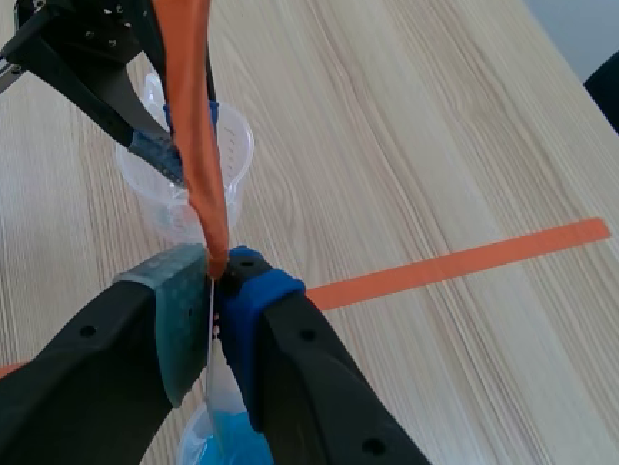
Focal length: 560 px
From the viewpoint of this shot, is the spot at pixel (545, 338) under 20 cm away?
No.
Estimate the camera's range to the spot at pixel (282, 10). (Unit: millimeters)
Close to 584 mm.
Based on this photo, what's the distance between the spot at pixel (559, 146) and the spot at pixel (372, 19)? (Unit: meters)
It's about 0.223 m.
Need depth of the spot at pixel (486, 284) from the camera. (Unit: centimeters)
The depth is 44.5 cm.
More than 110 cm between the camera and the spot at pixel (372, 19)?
No.
